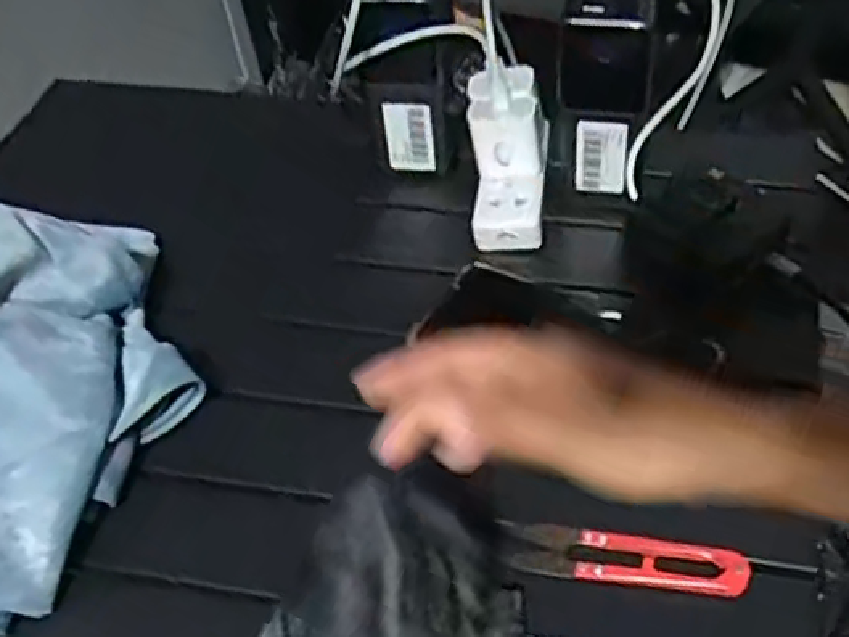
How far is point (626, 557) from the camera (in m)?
0.430
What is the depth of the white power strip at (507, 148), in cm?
57.7
